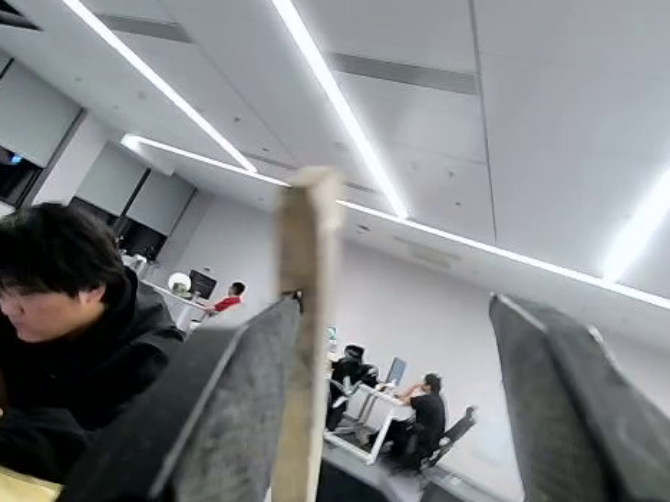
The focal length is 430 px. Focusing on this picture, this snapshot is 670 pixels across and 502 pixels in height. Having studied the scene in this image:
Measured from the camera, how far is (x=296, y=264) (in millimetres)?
109

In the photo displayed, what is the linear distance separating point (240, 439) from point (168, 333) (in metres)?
0.96

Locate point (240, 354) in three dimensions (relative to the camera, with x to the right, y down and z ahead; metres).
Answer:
(-0.014, 0.016, 0.069)

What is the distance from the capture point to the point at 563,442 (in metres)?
0.06

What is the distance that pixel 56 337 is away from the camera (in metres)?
0.86

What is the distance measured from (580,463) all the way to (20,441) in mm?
857

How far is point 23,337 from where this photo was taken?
85.1 cm

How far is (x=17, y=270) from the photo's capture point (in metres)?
0.81

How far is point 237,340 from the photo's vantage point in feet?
0.23

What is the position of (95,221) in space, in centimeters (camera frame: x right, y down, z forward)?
(-45.7, -5.5, 90.0)

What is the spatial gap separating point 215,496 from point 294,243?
6.1 cm

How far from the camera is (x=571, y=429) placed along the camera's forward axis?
57 mm

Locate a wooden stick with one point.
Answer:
(306, 346)

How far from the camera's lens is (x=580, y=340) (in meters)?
0.07

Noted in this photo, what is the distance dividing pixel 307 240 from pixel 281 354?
31 mm
